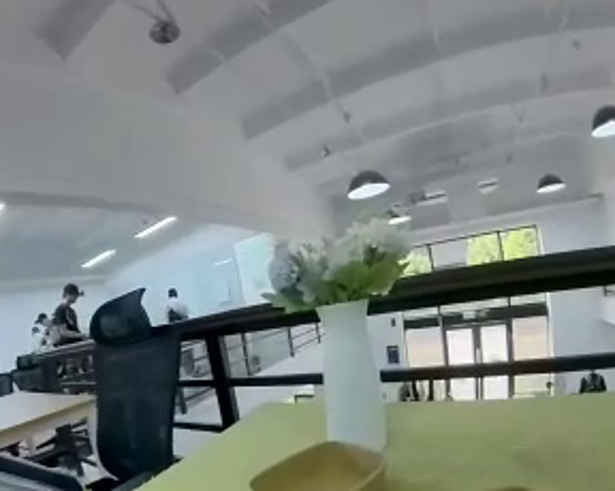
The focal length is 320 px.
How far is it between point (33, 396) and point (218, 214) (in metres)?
3.22

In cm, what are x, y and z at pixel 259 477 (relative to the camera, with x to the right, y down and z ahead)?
(-4.1, 27.9, 33.0)

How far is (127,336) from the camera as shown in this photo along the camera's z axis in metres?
0.94

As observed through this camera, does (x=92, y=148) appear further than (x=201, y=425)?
Yes

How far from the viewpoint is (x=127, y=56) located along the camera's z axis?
287.6 centimetres

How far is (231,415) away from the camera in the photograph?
995 millimetres

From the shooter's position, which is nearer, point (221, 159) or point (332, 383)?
point (332, 383)

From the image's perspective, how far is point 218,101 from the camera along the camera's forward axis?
13.698 ft

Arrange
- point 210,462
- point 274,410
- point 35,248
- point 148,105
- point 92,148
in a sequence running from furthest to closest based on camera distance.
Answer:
1. point 35,248
2. point 148,105
3. point 92,148
4. point 274,410
5. point 210,462

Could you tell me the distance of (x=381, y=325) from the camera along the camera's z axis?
6418 mm

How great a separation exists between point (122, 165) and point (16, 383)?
239.1cm

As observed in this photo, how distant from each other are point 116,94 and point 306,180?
12.598ft

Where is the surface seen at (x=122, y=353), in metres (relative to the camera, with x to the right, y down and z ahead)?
(-0.631, 0.354, 0.952)

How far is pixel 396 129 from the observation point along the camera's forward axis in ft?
17.95

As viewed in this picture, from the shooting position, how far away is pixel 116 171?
286.0 cm

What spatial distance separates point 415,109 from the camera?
5.18 m

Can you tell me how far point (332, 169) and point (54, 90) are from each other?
4.55m

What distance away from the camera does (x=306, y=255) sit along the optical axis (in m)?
0.47

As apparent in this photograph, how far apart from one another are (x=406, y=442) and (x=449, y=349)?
591.3 centimetres

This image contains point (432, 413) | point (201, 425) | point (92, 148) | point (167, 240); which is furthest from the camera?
point (167, 240)

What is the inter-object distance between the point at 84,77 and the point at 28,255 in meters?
3.16

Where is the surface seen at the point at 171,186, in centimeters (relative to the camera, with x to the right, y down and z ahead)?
(-146.2, -72.5, 354.1)

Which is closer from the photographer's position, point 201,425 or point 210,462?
point 210,462
